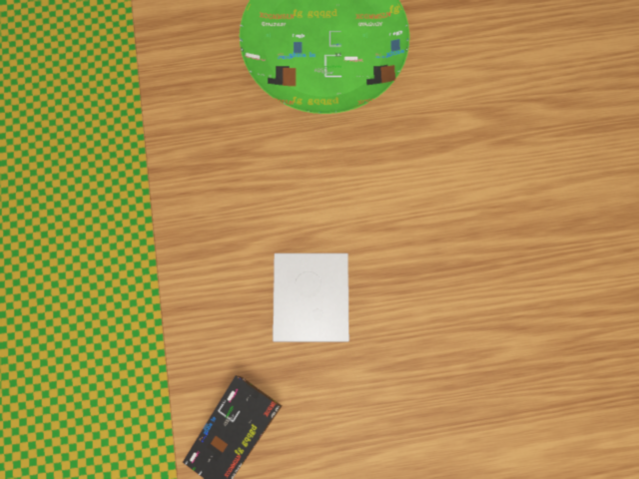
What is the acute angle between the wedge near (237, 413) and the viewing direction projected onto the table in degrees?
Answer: 33
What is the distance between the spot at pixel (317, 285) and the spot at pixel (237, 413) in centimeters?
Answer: 19.0
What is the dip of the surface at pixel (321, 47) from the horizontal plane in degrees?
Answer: 0
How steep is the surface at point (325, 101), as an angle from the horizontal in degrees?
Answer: 21
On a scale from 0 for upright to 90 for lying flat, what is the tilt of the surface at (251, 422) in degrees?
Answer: 61
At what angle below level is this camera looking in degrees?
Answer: 77
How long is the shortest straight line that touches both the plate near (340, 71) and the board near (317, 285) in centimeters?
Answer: 19.4
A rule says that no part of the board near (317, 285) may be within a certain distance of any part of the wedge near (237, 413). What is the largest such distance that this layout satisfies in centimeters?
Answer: 5.9
